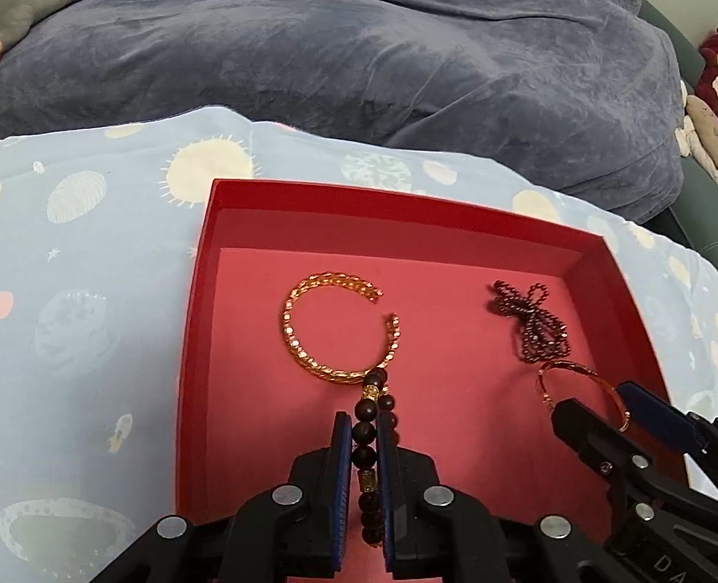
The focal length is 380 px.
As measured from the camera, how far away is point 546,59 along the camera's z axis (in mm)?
762

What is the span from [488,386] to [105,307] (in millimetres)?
205

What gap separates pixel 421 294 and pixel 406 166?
117mm

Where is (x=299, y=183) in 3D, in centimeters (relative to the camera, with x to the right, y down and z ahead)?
(-2.7, -5.0, 16.9)

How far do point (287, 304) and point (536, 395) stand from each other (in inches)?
5.74

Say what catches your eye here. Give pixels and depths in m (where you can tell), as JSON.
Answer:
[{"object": "open gold cuff", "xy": [340, 329], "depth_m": 0.185}, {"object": "spotted cloth", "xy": [24, 268]}]

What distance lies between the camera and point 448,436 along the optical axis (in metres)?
0.168

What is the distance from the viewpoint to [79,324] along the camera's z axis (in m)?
0.151

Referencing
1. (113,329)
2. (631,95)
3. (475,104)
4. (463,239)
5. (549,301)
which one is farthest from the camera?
(631,95)

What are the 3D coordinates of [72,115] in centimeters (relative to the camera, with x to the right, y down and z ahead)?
(-53.0, -34.4, 49.7)

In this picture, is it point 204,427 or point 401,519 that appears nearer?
point 401,519

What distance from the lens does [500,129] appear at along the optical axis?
2.261 feet

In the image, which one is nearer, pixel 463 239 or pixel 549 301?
pixel 463 239

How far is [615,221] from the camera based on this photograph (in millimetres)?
343

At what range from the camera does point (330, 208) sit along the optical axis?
18.4 centimetres

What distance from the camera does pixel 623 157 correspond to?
749 millimetres

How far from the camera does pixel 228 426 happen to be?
146mm

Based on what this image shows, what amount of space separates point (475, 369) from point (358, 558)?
11.3 centimetres
